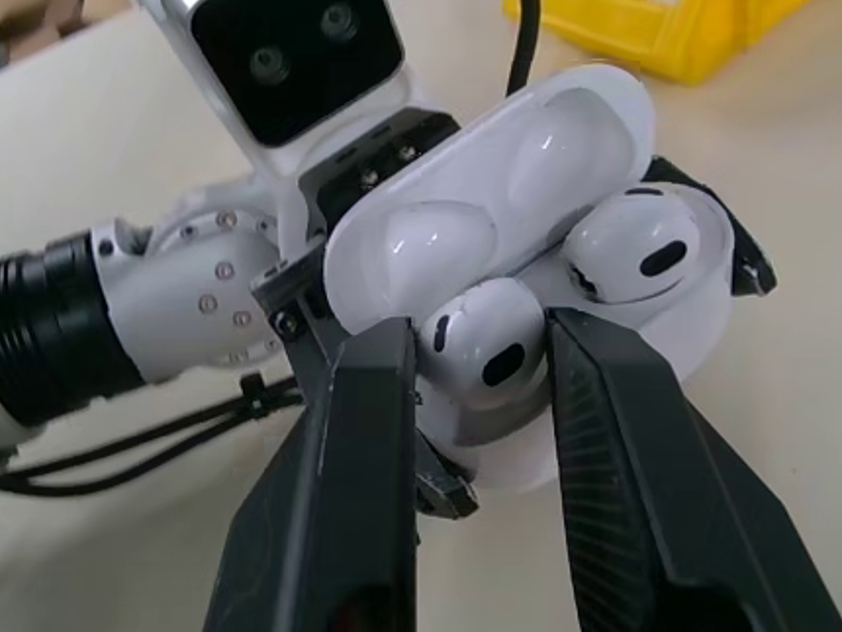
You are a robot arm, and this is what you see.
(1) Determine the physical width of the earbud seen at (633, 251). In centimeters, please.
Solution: 2.1
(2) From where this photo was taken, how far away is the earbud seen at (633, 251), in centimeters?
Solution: 11.0
